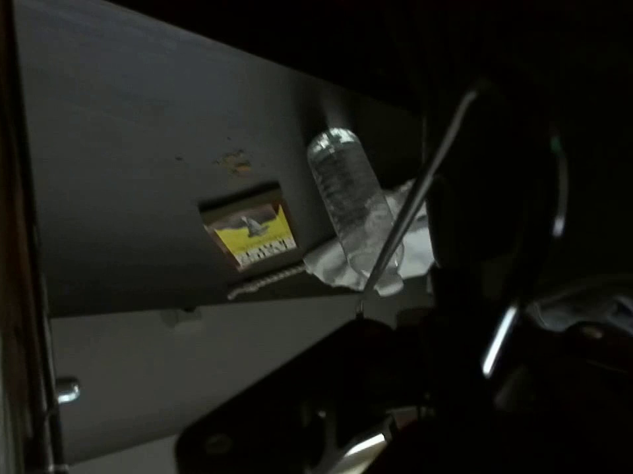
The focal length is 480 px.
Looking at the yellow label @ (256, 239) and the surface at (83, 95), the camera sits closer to the surface at (83, 95).
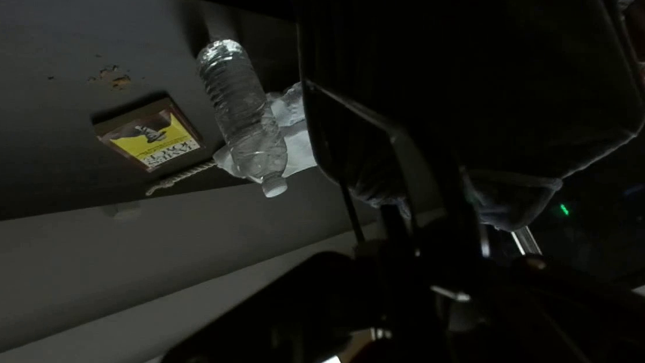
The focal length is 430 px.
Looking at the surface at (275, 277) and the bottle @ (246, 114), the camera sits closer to the bottle @ (246, 114).
